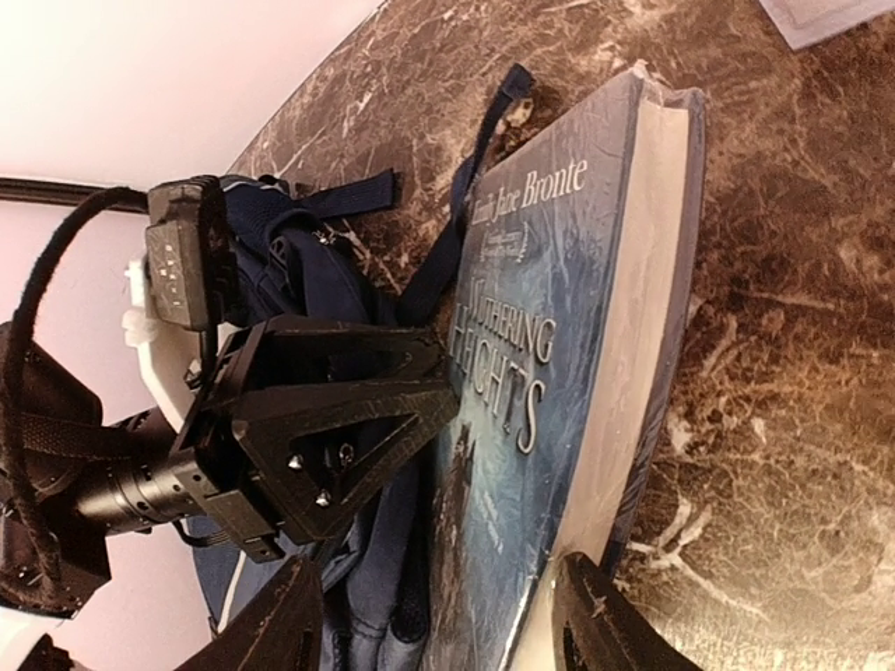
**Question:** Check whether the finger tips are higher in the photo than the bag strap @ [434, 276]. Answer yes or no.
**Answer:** no

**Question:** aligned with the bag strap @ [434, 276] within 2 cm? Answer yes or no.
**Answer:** yes

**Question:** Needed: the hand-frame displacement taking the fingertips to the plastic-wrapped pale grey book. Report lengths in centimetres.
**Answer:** right: 3.0, up: 5.7, forward: 3.5

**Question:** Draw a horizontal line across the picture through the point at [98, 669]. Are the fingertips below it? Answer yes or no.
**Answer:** no

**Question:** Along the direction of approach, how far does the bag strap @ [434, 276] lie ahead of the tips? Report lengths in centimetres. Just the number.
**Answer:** 18.0

